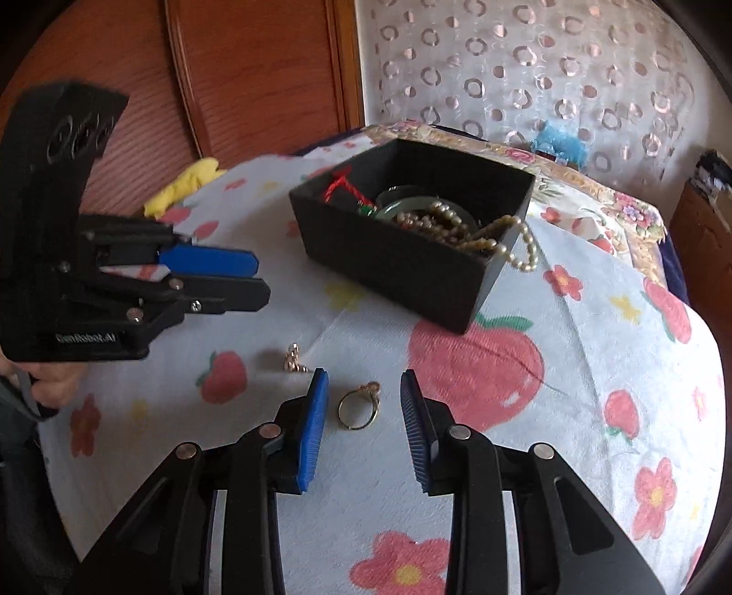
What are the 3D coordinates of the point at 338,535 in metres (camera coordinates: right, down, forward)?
(-0.011, 0.098, 0.093)

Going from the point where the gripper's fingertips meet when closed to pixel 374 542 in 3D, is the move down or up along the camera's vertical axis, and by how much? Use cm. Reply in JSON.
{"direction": "down", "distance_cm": 6.3}

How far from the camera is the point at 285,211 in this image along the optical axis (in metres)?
0.26

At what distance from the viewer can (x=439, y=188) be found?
0.732ft

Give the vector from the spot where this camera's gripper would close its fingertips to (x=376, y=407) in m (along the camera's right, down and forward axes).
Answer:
(0.005, 0.011, 0.002)

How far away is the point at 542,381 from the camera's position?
0.13m

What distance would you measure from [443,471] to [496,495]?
0.064 feet

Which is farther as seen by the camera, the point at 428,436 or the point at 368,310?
the point at 368,310

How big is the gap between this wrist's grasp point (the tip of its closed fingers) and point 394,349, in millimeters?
30

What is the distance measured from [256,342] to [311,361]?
0.126 feet

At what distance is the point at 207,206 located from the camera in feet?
0.95

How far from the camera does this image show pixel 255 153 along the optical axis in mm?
846

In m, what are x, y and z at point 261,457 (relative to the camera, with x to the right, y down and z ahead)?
(-0.028, 0.040, 0.065)

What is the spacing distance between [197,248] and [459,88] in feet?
6.69

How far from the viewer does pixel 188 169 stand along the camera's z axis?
1.624 ft

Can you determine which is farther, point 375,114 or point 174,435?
point 375,114

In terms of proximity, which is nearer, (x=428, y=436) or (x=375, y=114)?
(x=428, y=436)

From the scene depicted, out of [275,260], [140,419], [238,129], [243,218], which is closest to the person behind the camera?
[140,419]

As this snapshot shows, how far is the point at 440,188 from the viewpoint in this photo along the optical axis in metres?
0.22

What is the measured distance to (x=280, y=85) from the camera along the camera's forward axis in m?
0.76

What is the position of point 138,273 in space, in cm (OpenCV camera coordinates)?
(-23.8, -3.7, 22.5)

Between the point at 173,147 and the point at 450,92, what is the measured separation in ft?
5.70

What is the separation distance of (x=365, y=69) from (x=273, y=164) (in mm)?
2037

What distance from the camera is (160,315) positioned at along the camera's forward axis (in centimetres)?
8.6

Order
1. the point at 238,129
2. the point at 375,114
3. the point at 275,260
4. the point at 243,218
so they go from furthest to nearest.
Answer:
the point at 375,114
the point at 238,129
the point at 243,218
the point at 275,260

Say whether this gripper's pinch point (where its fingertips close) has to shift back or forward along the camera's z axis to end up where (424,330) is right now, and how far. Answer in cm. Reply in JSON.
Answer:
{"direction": "forward", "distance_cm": 2.8}

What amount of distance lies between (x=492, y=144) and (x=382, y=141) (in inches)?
20.49
